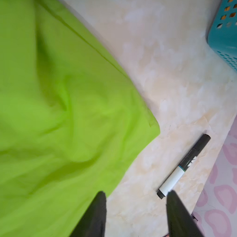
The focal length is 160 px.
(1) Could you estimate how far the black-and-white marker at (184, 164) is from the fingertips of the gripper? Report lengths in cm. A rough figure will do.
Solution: 23 cm.
